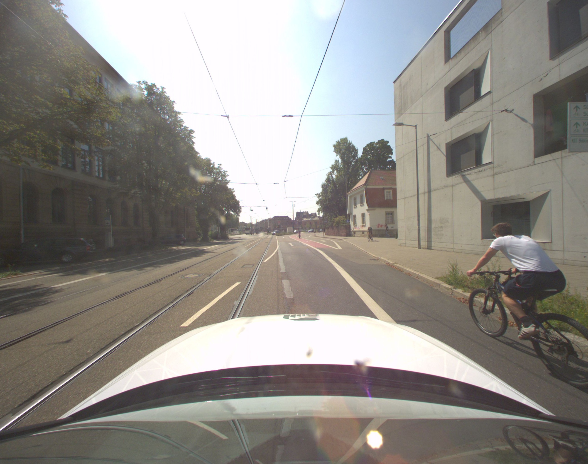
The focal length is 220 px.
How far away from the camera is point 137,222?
28951mm

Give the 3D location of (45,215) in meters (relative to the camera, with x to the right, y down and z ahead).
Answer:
(-19.63, -1.20, 17.06)

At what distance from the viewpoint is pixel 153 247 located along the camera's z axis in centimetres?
2139

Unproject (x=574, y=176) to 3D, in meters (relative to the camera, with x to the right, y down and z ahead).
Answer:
(9.33, -1.82, 7.43)

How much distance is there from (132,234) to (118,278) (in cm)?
2452

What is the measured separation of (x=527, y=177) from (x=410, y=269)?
621cm

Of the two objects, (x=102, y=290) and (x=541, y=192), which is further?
(x=541, y=192)

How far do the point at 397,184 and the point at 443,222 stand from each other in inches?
236

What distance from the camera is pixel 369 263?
1040 cm

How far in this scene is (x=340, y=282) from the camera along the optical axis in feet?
21.6

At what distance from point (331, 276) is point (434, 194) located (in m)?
10.9

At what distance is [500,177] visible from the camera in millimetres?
9899

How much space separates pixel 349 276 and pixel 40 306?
7704 millimetres

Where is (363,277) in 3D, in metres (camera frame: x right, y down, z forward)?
(2.12, 1.51, 7.11)

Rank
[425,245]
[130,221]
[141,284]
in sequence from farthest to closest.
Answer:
1. [130,221]
2. [425,245]
3. [141,284]

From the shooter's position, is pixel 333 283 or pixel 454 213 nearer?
pixel 333 283

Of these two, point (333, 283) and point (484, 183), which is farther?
point (484, 183)

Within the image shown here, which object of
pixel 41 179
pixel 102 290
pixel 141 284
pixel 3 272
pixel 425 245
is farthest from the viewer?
pixel 41 179

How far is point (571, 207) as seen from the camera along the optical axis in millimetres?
7551

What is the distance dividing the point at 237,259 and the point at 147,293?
625 centimetres

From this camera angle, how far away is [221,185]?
36.3m

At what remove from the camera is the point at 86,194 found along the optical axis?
819 inches

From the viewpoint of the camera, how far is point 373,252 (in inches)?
603
